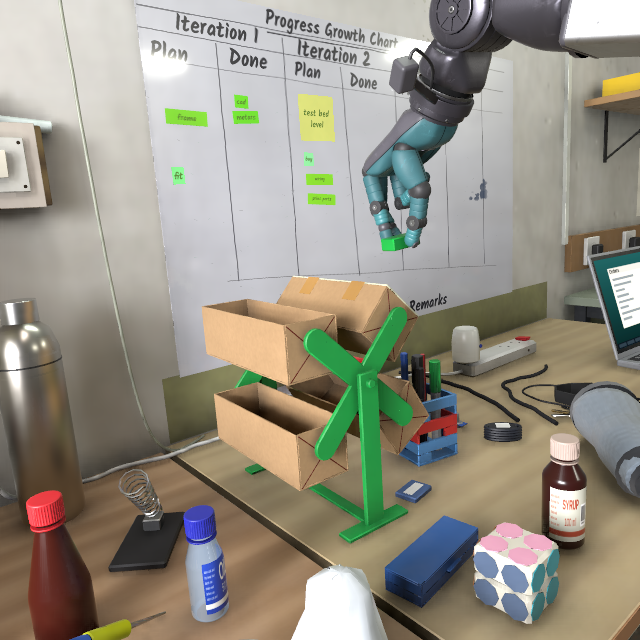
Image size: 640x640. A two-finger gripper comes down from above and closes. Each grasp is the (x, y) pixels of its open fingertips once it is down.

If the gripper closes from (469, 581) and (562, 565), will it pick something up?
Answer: Yes

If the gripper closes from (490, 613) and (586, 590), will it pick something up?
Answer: No

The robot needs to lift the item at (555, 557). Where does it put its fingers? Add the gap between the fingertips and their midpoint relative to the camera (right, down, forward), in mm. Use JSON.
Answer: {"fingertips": [[466, 569], [568, 578]], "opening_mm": 86, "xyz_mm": [176, 227, 484]}

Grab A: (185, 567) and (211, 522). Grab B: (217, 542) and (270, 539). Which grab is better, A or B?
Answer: A

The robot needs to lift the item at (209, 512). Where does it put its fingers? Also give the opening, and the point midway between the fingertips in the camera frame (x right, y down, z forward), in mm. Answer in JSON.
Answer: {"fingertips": [[174, 549], [229, 537]], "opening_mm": 48, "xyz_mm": [-105, 200, 485]}

